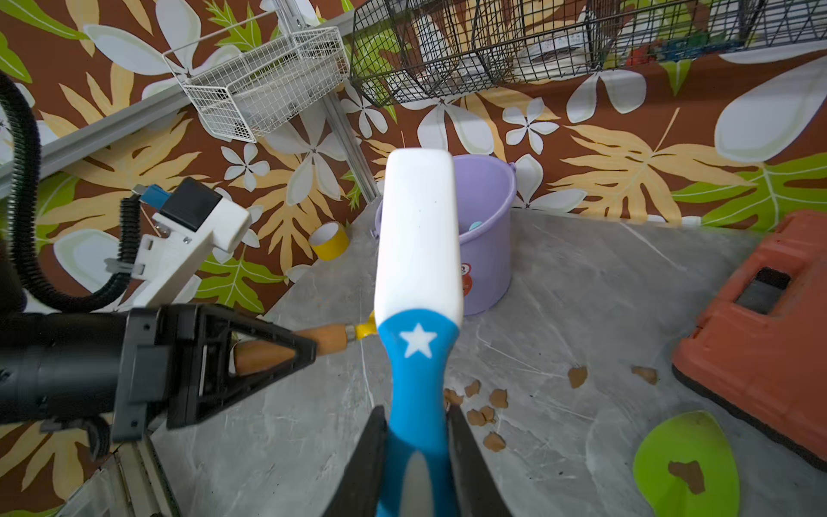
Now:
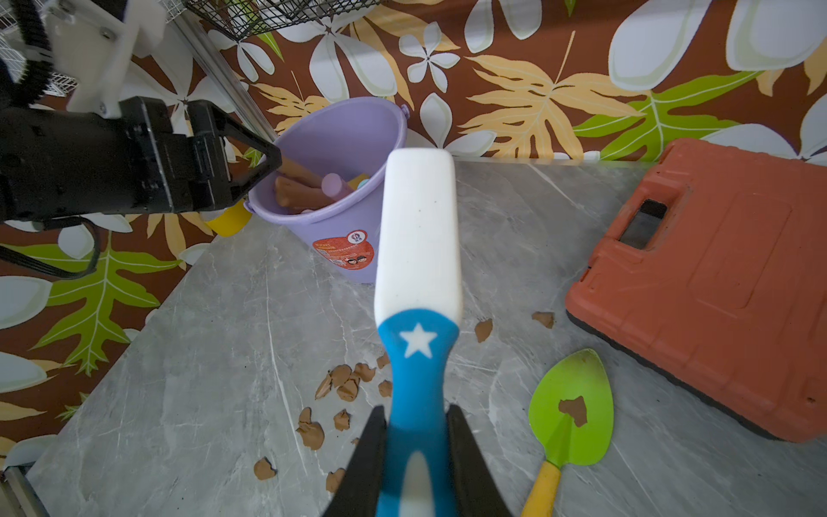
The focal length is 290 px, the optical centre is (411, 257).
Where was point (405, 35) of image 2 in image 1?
[510, 107]
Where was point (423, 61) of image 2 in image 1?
[522, 127]
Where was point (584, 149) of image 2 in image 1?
[683, 213]
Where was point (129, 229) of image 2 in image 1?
[258, 245]
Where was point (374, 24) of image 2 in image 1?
[484, 98]
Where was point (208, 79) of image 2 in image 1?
[332, 134]
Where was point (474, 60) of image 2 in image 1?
[572, 129]
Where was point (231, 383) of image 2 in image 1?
[326, 387]
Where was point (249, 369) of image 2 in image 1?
[342, 378]
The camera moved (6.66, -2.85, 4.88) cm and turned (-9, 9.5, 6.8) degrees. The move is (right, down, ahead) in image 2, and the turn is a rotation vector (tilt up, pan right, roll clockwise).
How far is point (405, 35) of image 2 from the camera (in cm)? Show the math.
Match in image 1: (510, 107)
Lens distortion: small, but non-square pixels can throw off triangulation
Estimated depth ≈ 44.5 cm
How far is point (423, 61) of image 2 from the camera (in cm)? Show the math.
Match in image 1: (522, 127)
Lens distortion: small, but non-square pixels can throw off triangulation
Estimated depth ≈ 46.7 cm
